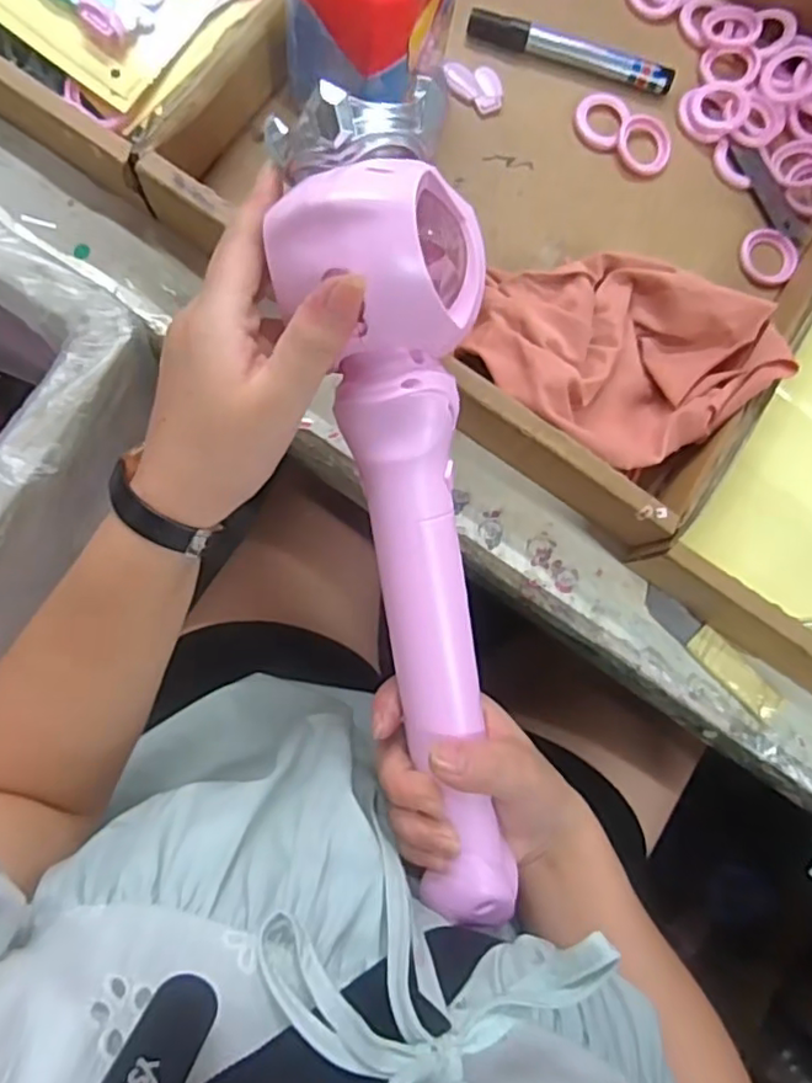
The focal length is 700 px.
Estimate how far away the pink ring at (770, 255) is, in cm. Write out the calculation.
Edges: (769, 227), (769, 290)
True size ~ 4.1 cm
Apparent size = 290 - 227 = 63 px
Distance = focal length * true size / apparent size = 700 * 4.1 / 63 = 45.6 cm
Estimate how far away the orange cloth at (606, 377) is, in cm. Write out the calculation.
Edges: (489, 271), (792, 375)
True size ~ 18.5 cm
Apparent size = sqrt((792 - 489)**2 + (375 - 271)**2) = 320 px
Distance = focal length * true size / apparent size = 700 * 18.5 / 320 = 40.5 cm
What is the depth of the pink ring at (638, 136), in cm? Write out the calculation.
Edges: (644, 113), (644, 179)
True size ~ 4.2 cm
Apparent size = 179 - 113 = 66 px
Distance = focal length * true size / apparent size = 700 * 4.2 / 66 = 44.5 cm
